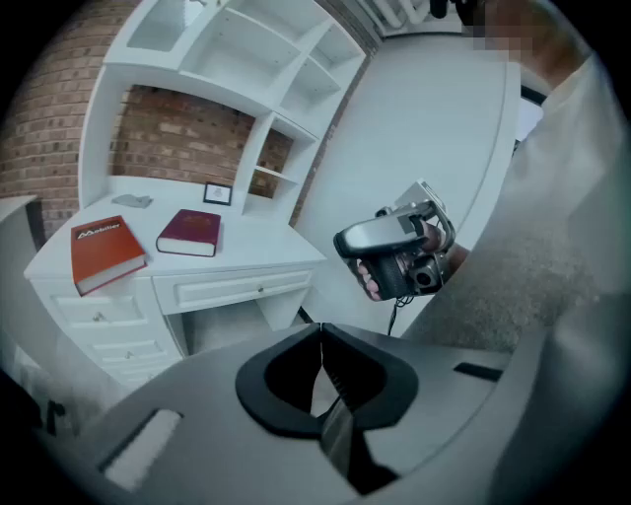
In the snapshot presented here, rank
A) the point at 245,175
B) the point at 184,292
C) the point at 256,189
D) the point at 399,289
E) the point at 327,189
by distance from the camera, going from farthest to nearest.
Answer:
1. the point at 327,189
2. the point at 256,189
3. the point at 245,175
4. the point at 184,292
5. the point at 399,289

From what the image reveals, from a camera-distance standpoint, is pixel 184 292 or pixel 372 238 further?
pixel 184 292

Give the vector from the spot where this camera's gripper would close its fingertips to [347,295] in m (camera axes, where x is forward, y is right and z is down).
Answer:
(0.837, 0.191, 0.255)

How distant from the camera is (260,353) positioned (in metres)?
0.058

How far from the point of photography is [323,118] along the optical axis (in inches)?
25.55

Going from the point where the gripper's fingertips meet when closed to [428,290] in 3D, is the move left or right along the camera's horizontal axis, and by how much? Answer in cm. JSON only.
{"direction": "right", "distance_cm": 13.1}

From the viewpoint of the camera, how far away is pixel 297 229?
124.4cm

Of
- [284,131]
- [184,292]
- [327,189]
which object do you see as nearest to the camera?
[184,292]

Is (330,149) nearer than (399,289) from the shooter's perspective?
No

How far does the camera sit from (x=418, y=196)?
0.167 meters

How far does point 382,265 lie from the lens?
0.545ft

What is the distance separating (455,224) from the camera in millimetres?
554

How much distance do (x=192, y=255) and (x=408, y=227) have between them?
0.482 meters

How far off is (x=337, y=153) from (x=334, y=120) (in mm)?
288

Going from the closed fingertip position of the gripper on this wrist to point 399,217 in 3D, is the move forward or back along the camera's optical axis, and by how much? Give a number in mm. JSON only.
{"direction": "forward", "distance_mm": 29}

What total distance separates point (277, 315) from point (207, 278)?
75.4cm

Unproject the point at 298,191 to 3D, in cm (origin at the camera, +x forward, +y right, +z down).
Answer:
(80.5, -10.7, -32.1)

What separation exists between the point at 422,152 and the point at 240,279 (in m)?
1.025

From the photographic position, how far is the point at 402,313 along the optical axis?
0.696m

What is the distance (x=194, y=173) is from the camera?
63.7cm

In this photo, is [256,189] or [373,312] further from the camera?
[256,189]

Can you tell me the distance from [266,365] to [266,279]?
485 mm

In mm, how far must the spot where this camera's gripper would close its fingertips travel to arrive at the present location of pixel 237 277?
398

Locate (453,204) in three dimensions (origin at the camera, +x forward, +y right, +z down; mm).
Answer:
(553, 650, -212)

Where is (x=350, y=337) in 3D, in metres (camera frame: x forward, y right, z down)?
(0.080, 0.020, 0.053)

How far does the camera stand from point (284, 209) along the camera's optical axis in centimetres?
87.0

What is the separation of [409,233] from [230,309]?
4.106ft
